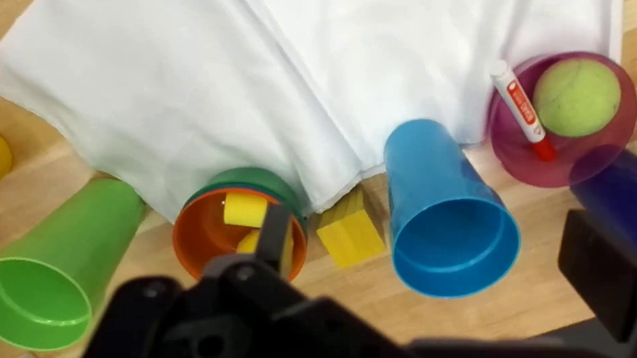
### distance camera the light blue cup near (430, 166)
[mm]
Around 368 mm

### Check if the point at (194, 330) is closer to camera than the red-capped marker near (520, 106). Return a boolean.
True

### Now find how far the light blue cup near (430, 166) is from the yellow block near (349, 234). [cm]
Around 12 cm

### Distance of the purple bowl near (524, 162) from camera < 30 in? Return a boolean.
True

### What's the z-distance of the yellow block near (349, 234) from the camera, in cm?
Around 46 cm

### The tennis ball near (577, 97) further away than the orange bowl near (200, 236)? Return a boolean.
False

